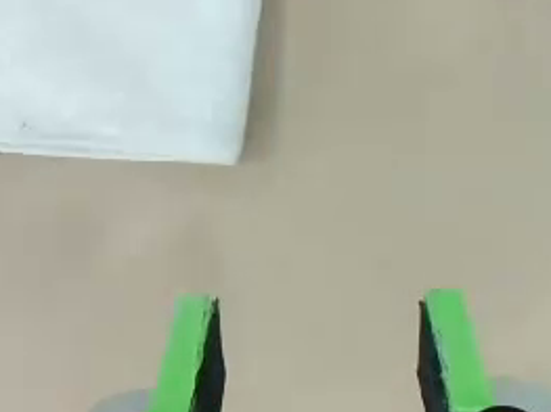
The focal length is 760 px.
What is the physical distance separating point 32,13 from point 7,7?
1.5 cm

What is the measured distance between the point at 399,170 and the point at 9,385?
0.227m

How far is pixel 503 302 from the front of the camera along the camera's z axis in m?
0.343

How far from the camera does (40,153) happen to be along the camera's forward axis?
368 mm

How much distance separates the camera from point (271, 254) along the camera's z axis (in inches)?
13.99

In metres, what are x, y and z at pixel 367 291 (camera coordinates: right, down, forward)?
(0.042, 0.040, 0.351)

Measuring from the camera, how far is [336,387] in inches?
13.93

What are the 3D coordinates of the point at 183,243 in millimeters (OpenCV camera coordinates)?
(-44, 18, 360)

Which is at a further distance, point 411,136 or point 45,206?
point 45,206

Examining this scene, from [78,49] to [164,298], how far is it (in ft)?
0.422

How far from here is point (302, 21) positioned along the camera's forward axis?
350 millimetres

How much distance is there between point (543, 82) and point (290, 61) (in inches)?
4.72

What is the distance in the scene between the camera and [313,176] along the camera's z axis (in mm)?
352

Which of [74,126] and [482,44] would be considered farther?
[74,126]

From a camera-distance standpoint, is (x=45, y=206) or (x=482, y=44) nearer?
(x=482, y=44)

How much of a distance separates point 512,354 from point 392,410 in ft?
0.204

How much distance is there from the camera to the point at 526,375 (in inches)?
13.49

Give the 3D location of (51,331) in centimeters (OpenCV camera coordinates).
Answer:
(-11.3, 6.4, 37.1)

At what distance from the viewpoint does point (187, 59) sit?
14.01 inches

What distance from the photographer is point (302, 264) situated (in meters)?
0.354

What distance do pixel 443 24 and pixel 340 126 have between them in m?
0.068
